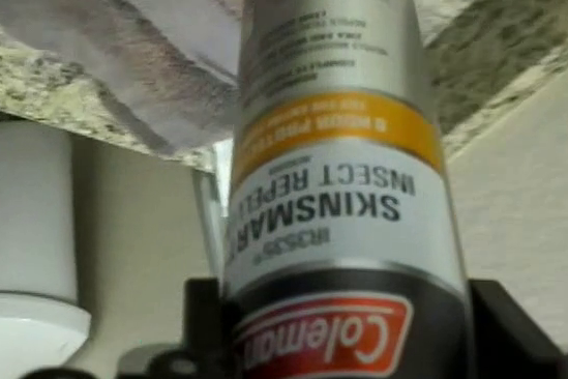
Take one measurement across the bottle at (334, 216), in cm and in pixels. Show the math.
Physical size ≈ 4.9 cm
Edges: (225, 236), (450, 195)
Size in the image = √((450 - 225)² + (236 - 195)²) = 229 px
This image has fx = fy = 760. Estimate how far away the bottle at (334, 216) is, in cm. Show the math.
Distance = focal length × physical size / size in the image = 760 × 4.9 / 229 = 16.3 cm
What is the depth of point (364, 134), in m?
0.161
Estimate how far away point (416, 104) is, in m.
0.174
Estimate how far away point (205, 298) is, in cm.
15.2
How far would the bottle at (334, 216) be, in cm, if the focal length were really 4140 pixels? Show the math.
Distance = focal length × physical size / size in the image = 4140 × 4.9 / 229 = 88.6 cm
